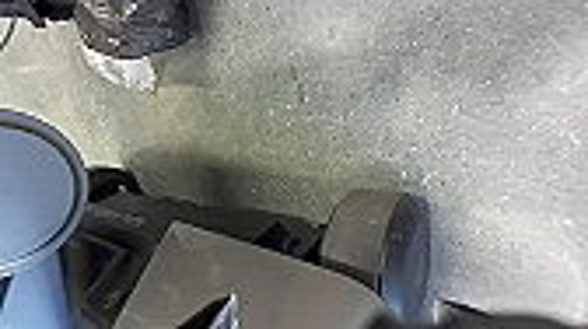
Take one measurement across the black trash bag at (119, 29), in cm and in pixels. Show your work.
True size ≈ 12.4 cm
Edge pixels: (82, 29), (187, 29)
Size in pixels = 187 − 82 = 105 px
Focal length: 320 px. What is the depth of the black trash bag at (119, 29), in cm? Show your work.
Depth = focal length × true size / size in pixels = 320 × 12.4 / 105 = 37.8 cm
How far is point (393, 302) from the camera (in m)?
0.25
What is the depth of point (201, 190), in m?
0.55
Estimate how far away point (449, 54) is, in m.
0.27
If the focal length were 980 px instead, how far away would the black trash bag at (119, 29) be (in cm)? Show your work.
Depth = focal length × true size / size in pixels = 980 × 12.4 / 105 = 115.7 cm
